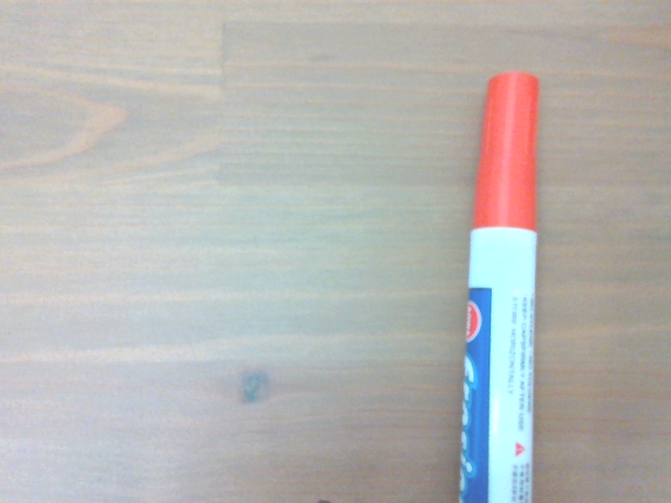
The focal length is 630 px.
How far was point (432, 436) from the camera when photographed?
15.9 centimetres

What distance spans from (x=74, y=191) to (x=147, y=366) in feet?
0.161

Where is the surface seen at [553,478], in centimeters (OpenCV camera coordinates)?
(5.3, 5.7, 15.6)

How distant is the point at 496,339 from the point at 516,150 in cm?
4.5

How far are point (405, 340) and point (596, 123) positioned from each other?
3.00 inches

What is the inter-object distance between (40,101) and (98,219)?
0.036 metres

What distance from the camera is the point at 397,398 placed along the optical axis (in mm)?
160

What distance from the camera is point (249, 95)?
170mm

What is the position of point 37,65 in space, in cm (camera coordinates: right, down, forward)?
(-7.9, -4.8, 17.0)

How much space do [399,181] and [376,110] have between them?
20 millimetres

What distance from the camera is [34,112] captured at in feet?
0.552

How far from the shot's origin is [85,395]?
158 mm

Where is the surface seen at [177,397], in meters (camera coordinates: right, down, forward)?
(-0.039, 0.038, 0.158)

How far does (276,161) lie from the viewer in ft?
0.549

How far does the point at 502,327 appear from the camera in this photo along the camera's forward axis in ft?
0.475

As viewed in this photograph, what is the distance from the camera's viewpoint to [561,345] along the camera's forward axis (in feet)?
0.529

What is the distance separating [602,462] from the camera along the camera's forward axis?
15.7 centimetres
